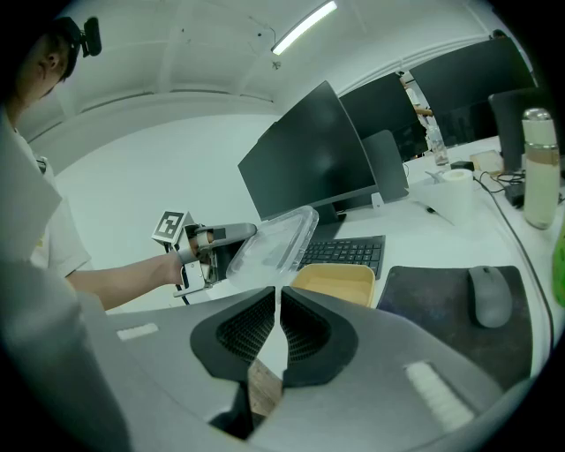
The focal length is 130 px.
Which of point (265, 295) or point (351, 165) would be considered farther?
point (351, 165)

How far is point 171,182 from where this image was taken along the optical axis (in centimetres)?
121.8

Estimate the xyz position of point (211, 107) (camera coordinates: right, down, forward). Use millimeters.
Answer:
(-1179, -1946, 1638)

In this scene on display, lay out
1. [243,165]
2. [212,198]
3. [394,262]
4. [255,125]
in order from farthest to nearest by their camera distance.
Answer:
[255,125] > [212,198] > [243,165] > [394,262]

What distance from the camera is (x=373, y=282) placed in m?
0.174

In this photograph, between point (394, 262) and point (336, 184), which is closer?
point (394, 262)

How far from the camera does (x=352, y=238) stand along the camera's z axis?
0.342 metres

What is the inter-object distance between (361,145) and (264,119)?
2858 mm

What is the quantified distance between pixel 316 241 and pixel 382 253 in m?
0.222

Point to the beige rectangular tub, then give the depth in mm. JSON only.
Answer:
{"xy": [334, 285], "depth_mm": 261}

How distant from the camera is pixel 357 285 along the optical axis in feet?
0.749

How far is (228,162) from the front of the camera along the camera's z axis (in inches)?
66.43

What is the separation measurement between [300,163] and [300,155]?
2.5 cm

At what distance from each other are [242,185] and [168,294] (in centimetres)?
156.9

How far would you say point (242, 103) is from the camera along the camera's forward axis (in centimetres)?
205.3

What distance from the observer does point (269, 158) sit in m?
0.467

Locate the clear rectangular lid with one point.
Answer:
[270,240]

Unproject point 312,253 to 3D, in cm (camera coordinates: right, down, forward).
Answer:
(9.1, 8.9, 38.8)

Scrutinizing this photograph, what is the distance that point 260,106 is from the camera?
7.677ft
